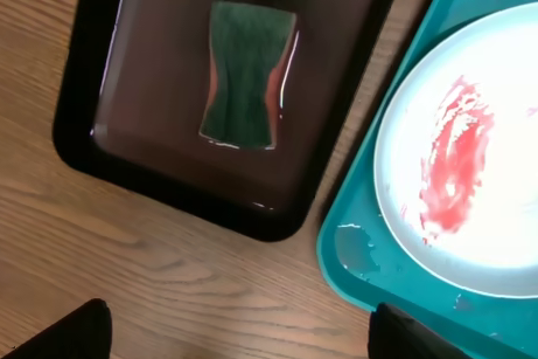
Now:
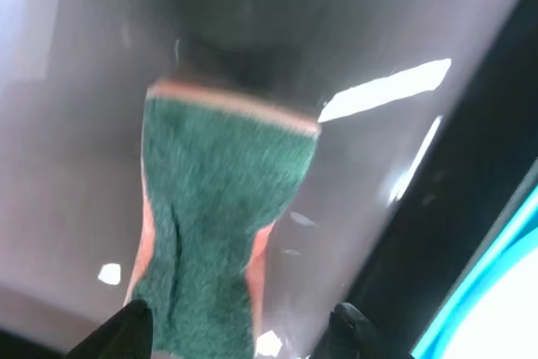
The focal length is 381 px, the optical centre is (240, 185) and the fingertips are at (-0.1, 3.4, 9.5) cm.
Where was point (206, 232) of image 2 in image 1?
[242, 71]
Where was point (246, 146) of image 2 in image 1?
[260, 21]
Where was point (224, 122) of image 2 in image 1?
[249, 9]
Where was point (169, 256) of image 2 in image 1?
[225, 88]
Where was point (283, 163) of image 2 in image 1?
[277, 29]
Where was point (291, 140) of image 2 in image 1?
[279, 20]
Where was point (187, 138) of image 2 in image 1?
[231, 20]
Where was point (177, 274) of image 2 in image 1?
[229, 97]
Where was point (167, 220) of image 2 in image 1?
[223, 68]
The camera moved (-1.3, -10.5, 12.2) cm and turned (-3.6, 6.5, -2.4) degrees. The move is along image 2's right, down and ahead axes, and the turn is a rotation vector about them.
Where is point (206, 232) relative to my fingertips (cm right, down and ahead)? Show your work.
Match in image 1: (242, 71)
Lens distortion: small
With the camera's turn undone = (242, 71) rotated by (3.6, -6.5, 2.4) degrees = (204, 43)
Disparity in y = 43 − 232 = -189 px
Pixels from centre = 43 − 185 = -142 px
Depth = (focal length × move down − pixels from centre × move ahead) / disparity = (381 × (-10.5) − (-142) × 12.2) / (-189) = (-4000.5 − (-1732.4)) / (-189) = -2268.1 / (-189) = 12.0 cm
Right of the camera = (x − centre x) × depth / focal length = (206 − 240) × 12.0 / 381 = -1.1 cm
Down from the camera = (y − centre y) × depth / focal length = (232 − 185) × 12.0 / 381 = 1.5 cm
From the fingertips = (right, down, depth) − fingertips = (-1.1, 1.5, 12.0) − (-0.1, 3.4, 9.5) = (-1.0, -1.9, 2.5) cm
Between the fingers? no
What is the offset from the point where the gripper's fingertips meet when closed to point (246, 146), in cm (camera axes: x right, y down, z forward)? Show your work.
Match in image 1: (260, 21)
Lens distortion: small
With the camera's turn undone = (260, 21) rotated by (3.6, -6.5, 2.4) degrees = (224, -8)
Disparity in y = -8 − 146 = -154 px
Pixels from centre = -8 − 185 = -193 px
Depth = (focal length × move down − pixels from centre × move ahead) / disparity = (381 × (-10.5) − (-193) × 12.2) / (-154) = (-4000.5 − (-2354.6)) / (-154) = -1645.9 / (-154) = 10.7 cm
Right of the camera = (x − centre x) × depth / focal length = (246 − 240) × 10.7 / 381 = 0.2 cm
Down from the camera = (y − centre y) × depth / focal length = (146 − 185) × 10.7 / 381 = -1.1 cm
From the fingertips = (right, down, depth) − fingertips = (0.2, -1.1, 10.7) − (-0.1, 3.4, 9.5) = (0.3, -4.5, 1.2) cm
Between the fingers? no
